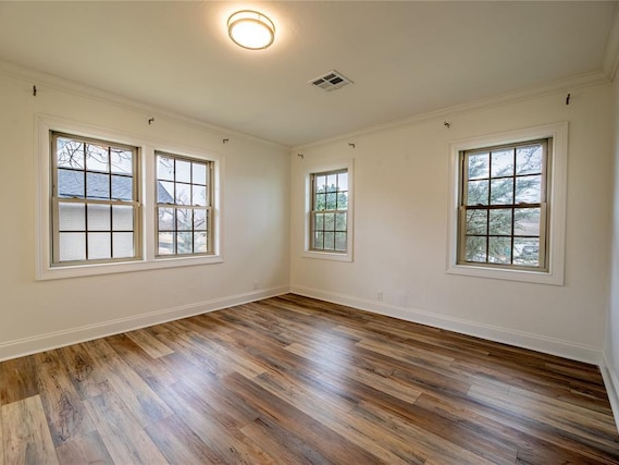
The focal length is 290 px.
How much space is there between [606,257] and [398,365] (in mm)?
2145

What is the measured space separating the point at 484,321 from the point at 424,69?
277 centimetres

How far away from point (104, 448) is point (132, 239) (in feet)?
8.03

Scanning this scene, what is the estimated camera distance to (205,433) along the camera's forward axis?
1.73m

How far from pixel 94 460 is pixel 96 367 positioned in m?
1.19

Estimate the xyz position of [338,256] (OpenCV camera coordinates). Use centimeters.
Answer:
(47, 39, 463)

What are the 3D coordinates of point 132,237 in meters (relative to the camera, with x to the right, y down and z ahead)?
(-2.20, 0.07, 3.51)

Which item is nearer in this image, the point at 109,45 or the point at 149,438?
the point at 149,438

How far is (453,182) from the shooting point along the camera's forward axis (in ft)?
11.5

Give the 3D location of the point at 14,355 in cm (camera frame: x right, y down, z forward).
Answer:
(-277, 115, 263)

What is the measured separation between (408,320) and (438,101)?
2747 millimetres

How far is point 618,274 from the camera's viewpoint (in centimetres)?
224

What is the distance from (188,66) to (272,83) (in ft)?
2.59

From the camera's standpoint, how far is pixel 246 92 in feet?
10.2

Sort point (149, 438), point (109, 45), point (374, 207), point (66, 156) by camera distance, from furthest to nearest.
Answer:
point (374, 207) > point (66, 156) > point (109, 45) > point (149, 438)

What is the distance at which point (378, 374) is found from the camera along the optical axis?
8.08ft

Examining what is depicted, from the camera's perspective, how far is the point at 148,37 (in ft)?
7.24

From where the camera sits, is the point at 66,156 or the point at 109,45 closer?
the point at 109,45

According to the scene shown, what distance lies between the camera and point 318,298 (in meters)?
4.91

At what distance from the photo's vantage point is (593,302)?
2.74 meters

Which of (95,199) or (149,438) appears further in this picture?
(95,199)

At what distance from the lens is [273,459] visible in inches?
61.5

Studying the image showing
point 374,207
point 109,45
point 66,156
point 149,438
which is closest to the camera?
point 149,438
